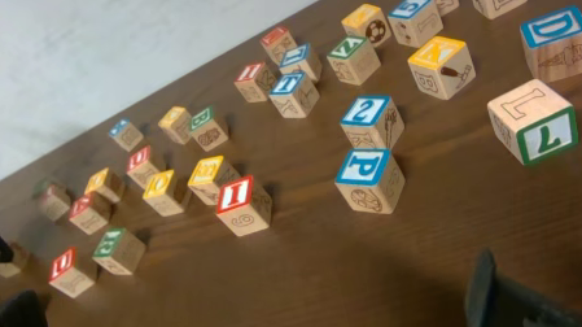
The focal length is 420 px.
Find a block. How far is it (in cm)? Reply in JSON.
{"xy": [532, 114], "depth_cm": 22.3}
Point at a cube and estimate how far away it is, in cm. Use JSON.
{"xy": [371, 177], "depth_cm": 25.7}
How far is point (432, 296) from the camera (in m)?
0.221
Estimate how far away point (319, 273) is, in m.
0.269
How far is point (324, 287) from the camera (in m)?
0.261
